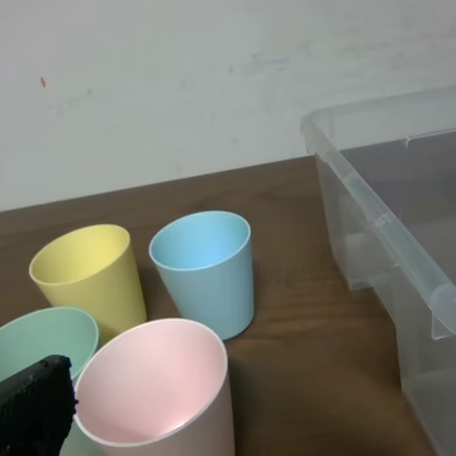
Is a leftward sweep from the image centre the one that risks meeting the pink cup located at (x=157, y=388)?
A) yes
B) no
Answer: A)
Compared with the spot now at the image centre, does the pink cup located at (x=157, y=388) slip out of the picture earlier or later when the camera turns left?
A) earlier
B) later
Answer: B)
